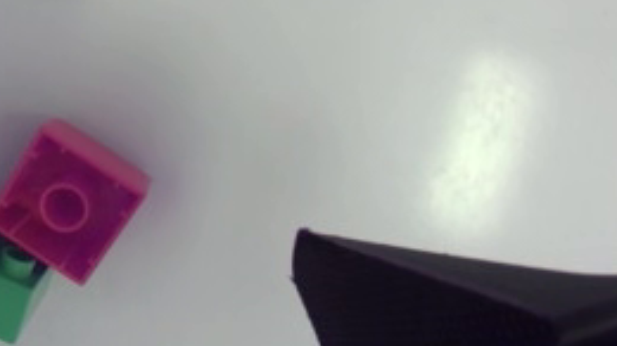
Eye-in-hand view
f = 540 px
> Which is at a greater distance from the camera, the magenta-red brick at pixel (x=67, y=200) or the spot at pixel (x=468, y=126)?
spot at pixel (x=468, y=126)
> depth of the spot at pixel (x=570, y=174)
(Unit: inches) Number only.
7.2
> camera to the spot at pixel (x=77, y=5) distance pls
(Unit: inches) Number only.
5.3
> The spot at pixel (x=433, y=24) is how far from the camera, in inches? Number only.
6.2
